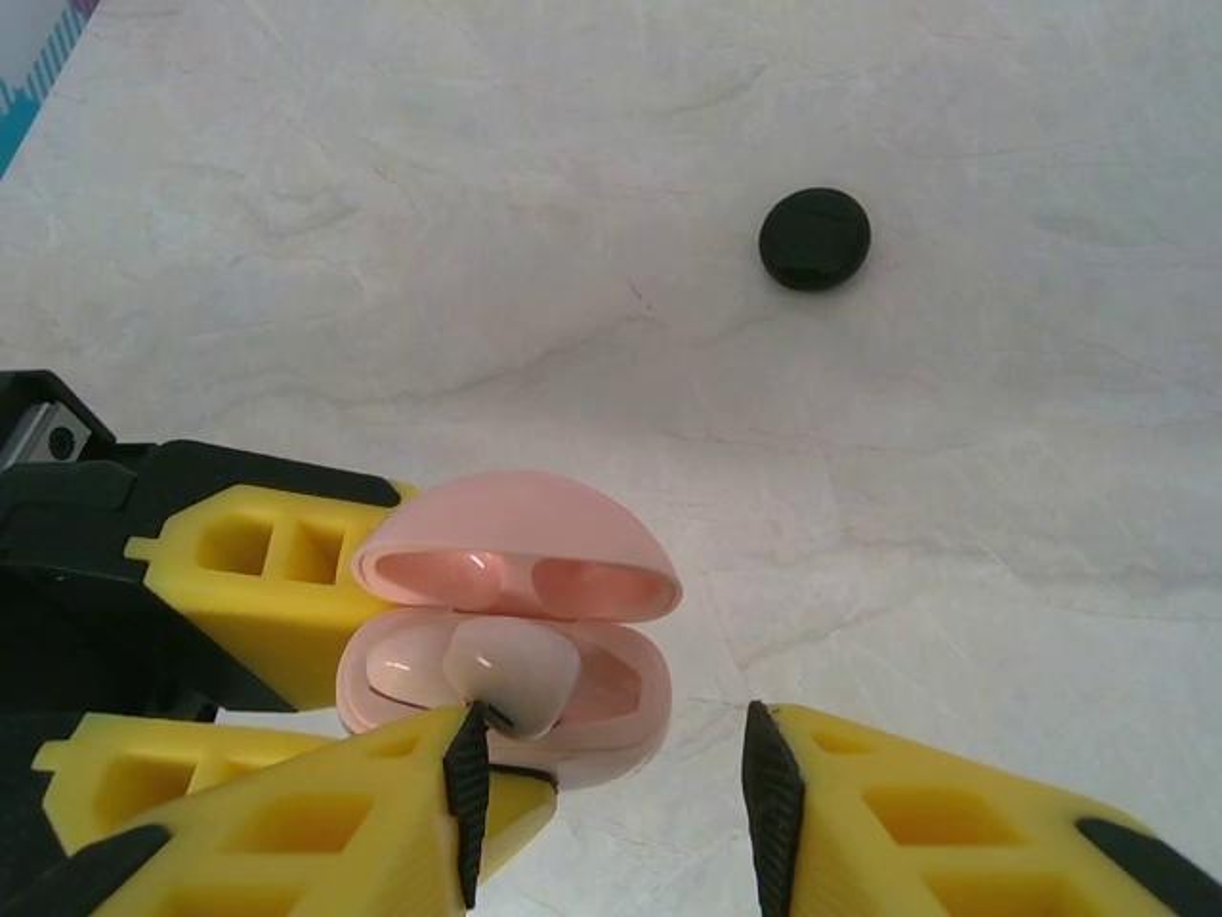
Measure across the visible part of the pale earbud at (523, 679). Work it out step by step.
Actual size ≈ 1.8 cm
Opposite edges: (451, 643), (567, 701)
Size in pixels = √((567 − 451)² + (701 − 643)²) = 130 px
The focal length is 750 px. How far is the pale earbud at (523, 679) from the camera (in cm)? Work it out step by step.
Depth = focal length × actual size / size in pixels = 750 × 1.8 / 130 = 10.4 cm
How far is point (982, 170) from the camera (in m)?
0.340
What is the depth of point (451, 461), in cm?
37.7
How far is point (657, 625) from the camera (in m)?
0.326
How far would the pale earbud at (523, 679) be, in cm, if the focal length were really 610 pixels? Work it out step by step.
Depth = focal length × actual size / size in pixels = 610 × 1.8 / 130 = 8.4 cm
